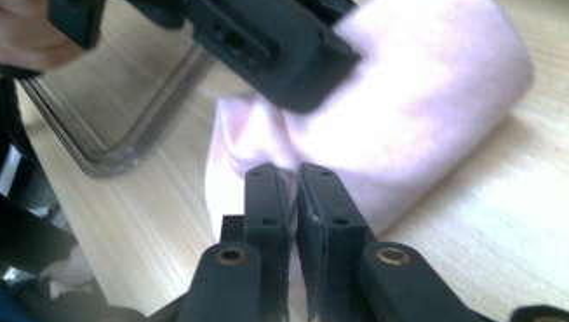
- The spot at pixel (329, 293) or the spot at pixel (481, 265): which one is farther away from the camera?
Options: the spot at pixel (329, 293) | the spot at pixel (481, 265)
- the spot at pixel (481, 265)
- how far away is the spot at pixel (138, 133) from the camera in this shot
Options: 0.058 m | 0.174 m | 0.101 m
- 0.174 m
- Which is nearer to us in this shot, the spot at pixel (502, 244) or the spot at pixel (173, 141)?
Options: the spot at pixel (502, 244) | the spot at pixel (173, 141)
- the spot at pixel (502, 244)
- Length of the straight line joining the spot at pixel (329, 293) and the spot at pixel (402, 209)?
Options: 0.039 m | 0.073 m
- 0.039 m
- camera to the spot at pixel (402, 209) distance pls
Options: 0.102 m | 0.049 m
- 0.102 m
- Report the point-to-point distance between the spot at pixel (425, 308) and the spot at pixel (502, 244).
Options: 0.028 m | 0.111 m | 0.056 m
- 0.056 m
